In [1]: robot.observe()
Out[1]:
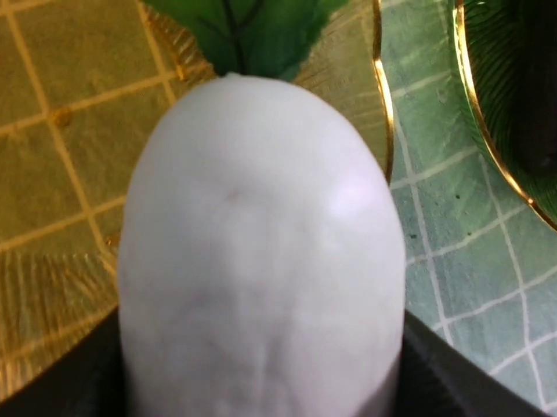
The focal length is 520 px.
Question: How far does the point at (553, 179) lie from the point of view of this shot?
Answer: It's about 28.4 centimetres away.

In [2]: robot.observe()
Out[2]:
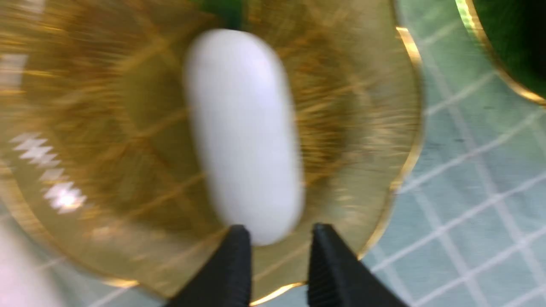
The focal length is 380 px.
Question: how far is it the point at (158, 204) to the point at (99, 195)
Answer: Looks like 3.6 centimetres.

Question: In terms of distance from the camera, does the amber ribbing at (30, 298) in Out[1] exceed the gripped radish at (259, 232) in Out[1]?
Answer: Yes

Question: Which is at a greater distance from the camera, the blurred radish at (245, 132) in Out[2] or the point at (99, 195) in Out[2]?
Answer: The point at (99, 195) in Out[2] is the farther one.

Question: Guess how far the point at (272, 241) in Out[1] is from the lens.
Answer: It's about 7.5 centimetres away.

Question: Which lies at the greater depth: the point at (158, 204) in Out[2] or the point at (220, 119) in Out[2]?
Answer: The point at (158, 204) in Out[2] is further away.

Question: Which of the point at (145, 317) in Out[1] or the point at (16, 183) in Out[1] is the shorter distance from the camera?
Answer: The point at (145, 317) in Out[1] is closer to the camera.

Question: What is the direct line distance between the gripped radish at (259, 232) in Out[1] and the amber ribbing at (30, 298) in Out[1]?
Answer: Best guess: 16.1 centimetres.

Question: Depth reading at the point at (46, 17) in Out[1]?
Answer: The point at (46, 17) in Out[1] sits about 19.8 centimetres away.

